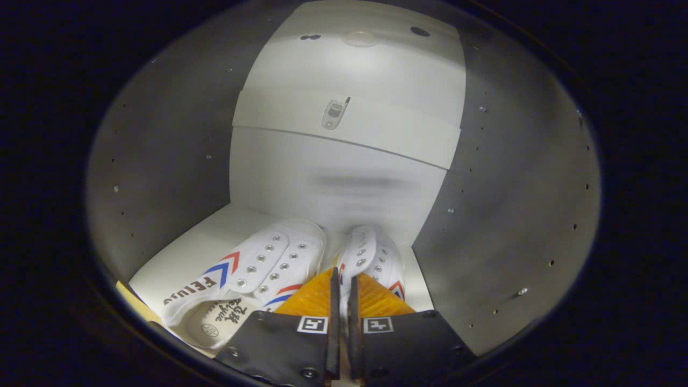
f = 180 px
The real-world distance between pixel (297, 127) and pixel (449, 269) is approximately 27.1 centimeters.
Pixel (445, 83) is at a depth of 16.7 centimeters.
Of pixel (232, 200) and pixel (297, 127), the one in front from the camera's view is pixel (297, 127).
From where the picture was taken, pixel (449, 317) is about 11.1 centimeters away.
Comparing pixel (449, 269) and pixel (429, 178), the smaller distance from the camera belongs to pixel (449, 269).
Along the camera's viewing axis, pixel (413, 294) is 17.1 centimeters out.
